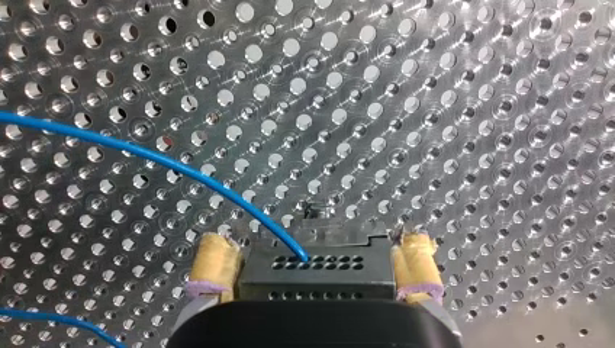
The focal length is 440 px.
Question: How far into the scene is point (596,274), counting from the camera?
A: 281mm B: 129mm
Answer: A

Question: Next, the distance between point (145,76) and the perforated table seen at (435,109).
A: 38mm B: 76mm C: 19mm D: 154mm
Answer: D

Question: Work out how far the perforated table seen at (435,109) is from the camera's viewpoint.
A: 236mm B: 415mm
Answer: A

